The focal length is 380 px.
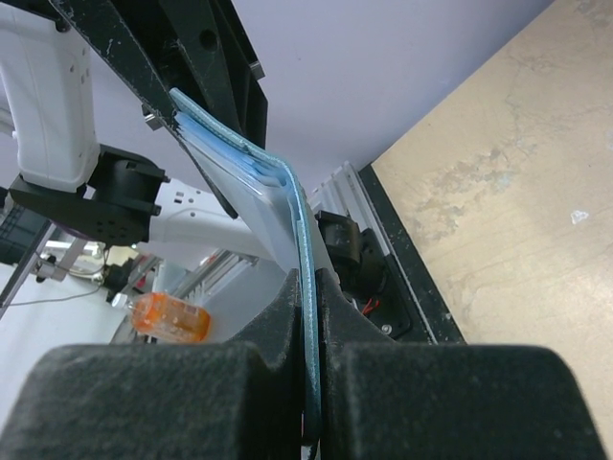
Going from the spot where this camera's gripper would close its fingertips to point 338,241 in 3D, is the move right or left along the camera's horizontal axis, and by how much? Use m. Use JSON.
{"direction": "right", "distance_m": 0.034}

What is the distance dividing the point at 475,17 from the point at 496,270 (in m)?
0.413

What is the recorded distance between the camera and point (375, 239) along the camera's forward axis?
0.621 meters

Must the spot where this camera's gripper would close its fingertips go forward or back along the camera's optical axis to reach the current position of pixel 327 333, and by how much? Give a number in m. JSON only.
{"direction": "back", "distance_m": 0.067}

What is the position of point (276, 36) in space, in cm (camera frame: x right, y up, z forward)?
(-5.6, 30.3, 57.2)

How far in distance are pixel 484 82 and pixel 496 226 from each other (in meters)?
0.276

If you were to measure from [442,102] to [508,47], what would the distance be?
12.6cm

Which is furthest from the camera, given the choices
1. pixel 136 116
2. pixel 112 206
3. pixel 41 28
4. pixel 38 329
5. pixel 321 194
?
pixel 38 329

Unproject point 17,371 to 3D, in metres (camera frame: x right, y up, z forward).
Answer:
(-1.793, -0.827, 2.255)

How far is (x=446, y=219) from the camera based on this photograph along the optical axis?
1.778 ft

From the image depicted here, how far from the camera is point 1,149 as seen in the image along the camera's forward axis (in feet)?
2.433

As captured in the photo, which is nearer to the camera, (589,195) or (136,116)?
(589,195)

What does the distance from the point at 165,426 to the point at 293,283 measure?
0.305ft

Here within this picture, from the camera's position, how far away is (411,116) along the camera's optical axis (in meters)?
0.699

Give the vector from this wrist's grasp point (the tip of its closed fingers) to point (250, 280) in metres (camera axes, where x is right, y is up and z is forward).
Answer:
(-0.138, -0.085, 0.690)

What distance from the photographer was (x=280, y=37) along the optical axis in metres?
0.574

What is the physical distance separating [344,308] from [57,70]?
30.3 cm

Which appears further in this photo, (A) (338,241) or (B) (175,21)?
(A) (338,241)

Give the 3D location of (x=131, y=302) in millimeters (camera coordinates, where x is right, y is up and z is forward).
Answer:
(-387, -143, 798)

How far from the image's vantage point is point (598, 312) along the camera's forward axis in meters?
0.361

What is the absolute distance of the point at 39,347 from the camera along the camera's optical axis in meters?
2.400

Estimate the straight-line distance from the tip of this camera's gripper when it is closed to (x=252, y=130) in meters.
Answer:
0.109

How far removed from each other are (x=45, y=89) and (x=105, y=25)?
0.174 m

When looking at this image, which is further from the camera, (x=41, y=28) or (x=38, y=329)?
(x=38, y=329)

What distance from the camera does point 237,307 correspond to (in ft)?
2.715

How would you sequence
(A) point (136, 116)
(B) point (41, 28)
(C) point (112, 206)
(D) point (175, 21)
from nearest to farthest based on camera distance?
(D) point (175, 21) < (B) point (41, 28) < (C) point (112, 206) < (A) point (136, 116)

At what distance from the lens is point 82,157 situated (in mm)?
352
